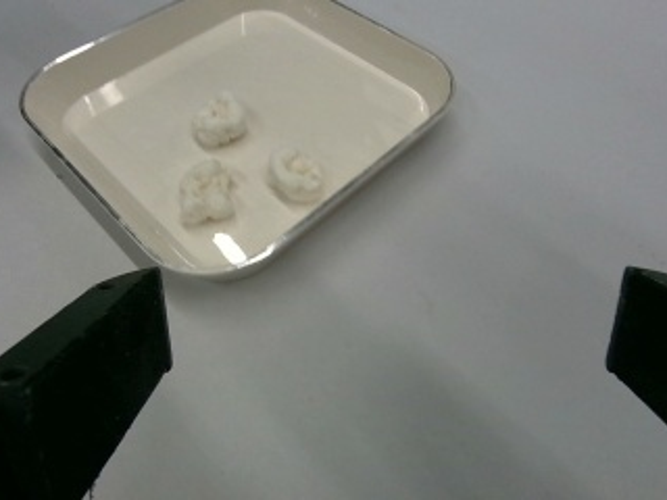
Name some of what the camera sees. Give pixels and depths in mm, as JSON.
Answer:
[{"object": "shallow square tray", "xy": [71, 71], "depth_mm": 214}]

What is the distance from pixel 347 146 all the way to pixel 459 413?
117 mm

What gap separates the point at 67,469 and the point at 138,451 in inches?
3.28

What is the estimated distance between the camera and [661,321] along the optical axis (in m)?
0.08

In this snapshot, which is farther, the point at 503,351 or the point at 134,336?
the point at 503,351

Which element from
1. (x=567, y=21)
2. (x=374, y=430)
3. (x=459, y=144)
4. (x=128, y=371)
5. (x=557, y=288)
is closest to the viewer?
(x=128, y=371)

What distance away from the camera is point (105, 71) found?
22.3cm

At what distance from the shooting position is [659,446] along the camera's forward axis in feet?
0.43

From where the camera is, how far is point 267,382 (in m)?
0.15

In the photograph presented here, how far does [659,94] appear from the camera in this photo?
0.22m

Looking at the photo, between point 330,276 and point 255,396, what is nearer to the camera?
point 255,396

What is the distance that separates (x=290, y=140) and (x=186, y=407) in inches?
4.61

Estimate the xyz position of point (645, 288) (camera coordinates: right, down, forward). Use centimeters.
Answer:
(5.6, 0.7, 7.9)

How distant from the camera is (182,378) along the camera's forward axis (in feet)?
0.49

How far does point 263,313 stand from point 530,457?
9.6 cm

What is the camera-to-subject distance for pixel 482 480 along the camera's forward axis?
0.13m

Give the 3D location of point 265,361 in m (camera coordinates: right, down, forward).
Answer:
(-0.022, 0.037, 0.150)

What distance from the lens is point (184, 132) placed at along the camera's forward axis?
20.7 cm
